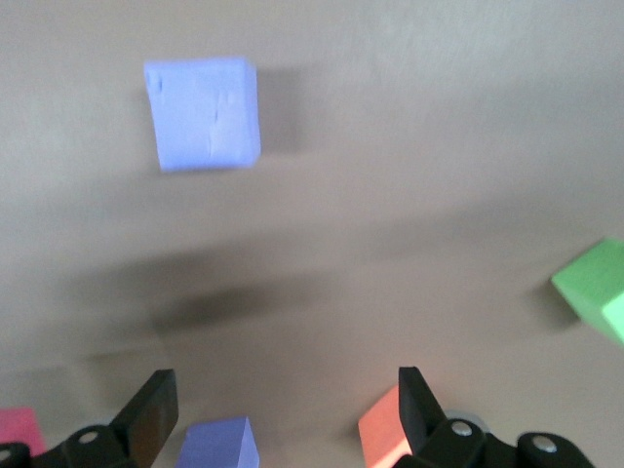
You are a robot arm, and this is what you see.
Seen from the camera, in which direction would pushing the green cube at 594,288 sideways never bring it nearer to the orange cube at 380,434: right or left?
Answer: Right.
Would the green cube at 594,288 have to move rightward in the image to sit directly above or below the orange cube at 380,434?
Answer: No.
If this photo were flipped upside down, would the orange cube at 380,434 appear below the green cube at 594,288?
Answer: No.
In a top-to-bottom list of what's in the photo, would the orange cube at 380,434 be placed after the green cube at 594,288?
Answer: Yes.
